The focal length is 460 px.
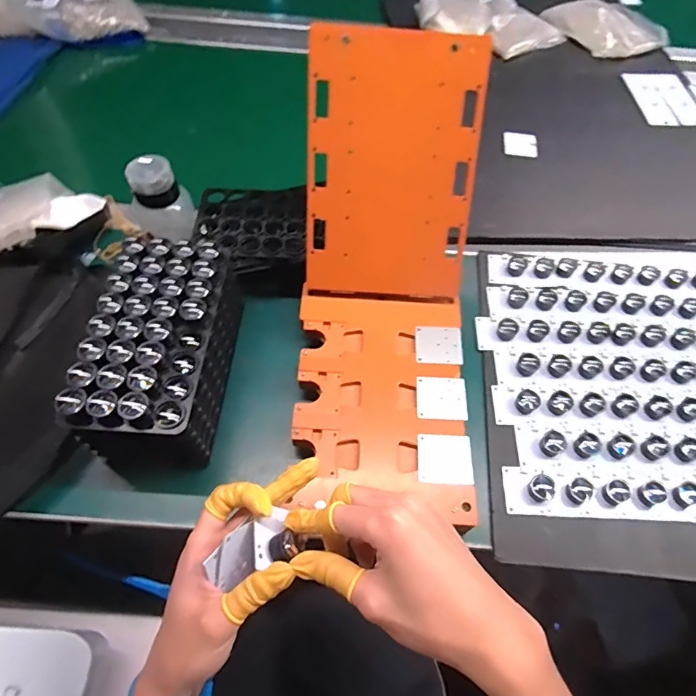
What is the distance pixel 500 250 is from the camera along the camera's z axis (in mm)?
577

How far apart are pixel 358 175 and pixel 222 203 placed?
16.8 centimetres

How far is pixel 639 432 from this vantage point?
0.448 m

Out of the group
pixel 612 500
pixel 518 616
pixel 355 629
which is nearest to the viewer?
pixel 518 616

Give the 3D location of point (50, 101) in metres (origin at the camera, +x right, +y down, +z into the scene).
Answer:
(-0.474, -0.393, 0.773)

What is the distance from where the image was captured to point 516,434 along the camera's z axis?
1.477 feet

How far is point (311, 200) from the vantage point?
0.461 meters

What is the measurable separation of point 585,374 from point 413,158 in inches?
11.23

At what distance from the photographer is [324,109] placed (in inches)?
17.13

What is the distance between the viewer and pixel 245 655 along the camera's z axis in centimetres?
49.9

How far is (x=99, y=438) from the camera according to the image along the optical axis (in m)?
0.422

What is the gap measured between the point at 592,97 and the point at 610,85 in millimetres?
54

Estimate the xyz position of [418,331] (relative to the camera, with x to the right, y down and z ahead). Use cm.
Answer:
(7.4, -1.7, 47.9)

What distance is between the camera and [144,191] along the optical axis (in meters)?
0.481

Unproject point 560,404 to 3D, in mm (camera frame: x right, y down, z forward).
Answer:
(213, 57, 455)

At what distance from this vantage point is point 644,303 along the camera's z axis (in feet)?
1.727

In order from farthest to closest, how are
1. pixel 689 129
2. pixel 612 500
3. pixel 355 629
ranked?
pixel 689 129, pixel 355 629, pixel 612 500

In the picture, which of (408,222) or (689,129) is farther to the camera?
(689,129)

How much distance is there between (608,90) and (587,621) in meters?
0.899

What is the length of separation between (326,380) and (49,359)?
0.890 ft

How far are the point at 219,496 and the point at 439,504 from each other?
0.184 meters

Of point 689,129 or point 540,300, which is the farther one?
point 689,129

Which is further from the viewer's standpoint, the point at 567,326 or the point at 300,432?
the point at 567,326
